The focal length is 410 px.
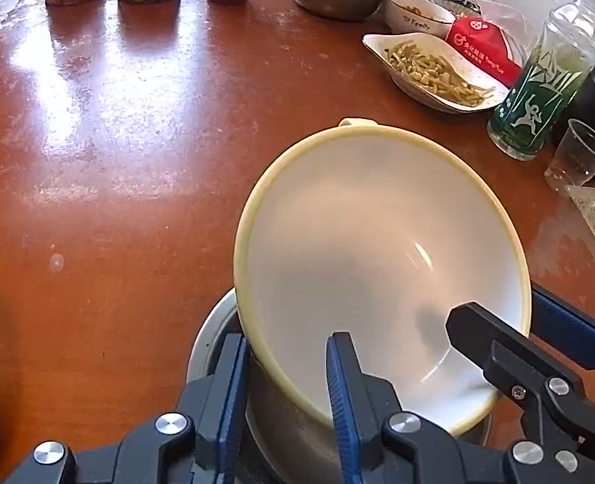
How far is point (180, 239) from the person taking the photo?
25.6cm

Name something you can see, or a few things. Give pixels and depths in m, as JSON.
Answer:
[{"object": "yellow bowl", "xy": [379, 275], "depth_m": 0.168}]

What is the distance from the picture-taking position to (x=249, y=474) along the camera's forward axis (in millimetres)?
144

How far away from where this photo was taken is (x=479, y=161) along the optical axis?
1.275 feet

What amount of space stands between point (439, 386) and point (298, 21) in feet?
1.67

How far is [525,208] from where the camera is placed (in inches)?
14.21

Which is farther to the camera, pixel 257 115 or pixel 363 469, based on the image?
pixel 257 115

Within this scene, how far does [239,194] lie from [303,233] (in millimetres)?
150

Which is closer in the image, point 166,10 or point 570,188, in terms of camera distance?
point 570,188

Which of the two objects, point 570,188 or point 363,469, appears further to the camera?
point 570,188

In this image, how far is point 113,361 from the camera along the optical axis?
7.85 inches

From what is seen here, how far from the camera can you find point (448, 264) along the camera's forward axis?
0.17m

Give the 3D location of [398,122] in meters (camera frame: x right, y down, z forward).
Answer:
(0.104, -0.121, 0.394)

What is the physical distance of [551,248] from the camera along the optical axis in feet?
1.10

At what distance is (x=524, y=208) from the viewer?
14.13 inches

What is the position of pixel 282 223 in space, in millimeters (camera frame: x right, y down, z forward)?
(-5, -6, 141)

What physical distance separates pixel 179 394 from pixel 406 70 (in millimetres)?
420

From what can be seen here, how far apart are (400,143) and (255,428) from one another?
0.401ft
